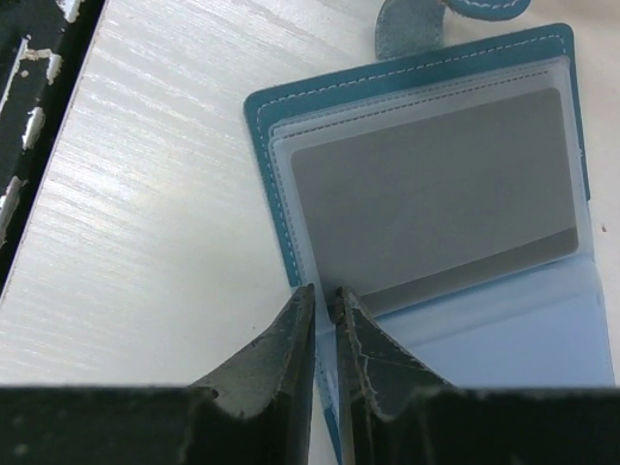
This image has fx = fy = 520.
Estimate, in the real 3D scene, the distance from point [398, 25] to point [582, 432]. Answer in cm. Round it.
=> 14 centimetres
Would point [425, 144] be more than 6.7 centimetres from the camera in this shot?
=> Yes
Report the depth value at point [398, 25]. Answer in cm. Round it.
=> 15 centimetres
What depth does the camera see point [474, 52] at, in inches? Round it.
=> 6 inches
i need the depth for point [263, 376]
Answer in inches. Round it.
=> 3 inches
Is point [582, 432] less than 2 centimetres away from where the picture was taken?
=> No
